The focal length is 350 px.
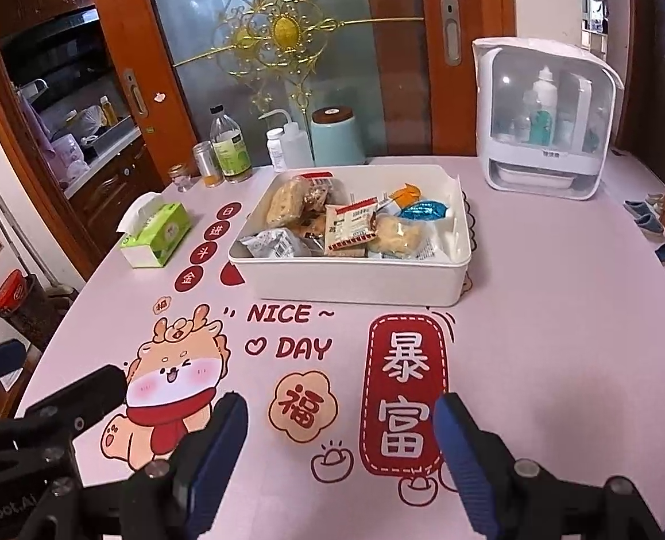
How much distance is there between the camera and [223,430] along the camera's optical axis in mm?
96

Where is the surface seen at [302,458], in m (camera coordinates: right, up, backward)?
(-0.033, -0.198, -0.332)

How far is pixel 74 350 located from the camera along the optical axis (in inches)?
19.97

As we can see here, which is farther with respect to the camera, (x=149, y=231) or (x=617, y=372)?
(x=149, y=231)

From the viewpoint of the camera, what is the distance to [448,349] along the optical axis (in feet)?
1.32

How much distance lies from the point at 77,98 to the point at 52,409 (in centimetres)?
234.8

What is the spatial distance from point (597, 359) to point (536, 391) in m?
0.11

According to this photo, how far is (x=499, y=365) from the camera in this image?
14.57 inches

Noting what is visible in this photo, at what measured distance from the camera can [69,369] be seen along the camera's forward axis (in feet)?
1.57

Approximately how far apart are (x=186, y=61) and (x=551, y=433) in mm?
1009

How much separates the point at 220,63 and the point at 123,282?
55.9 centimetres

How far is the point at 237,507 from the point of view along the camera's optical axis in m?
0.30

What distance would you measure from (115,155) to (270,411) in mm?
1703

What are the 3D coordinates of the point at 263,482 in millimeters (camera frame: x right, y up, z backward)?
(-75, -222, -316)

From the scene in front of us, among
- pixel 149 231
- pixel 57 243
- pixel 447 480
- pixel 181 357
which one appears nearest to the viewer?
pixel 447 480

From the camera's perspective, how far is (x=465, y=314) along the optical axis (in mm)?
433

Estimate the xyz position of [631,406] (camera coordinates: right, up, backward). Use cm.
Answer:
(36.1, -15.3, -28.3)

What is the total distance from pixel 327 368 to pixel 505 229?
38.0 centimetres

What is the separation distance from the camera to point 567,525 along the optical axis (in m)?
0.06

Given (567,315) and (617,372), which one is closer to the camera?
(617,372)

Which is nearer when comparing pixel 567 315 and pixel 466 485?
pixel 466 485

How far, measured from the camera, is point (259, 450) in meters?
0.34

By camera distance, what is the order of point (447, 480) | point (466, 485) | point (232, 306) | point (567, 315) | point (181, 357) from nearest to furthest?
point (466, 485)
point (447, 480)
point (567, 315)
point (181, 357)
point (232, 306)
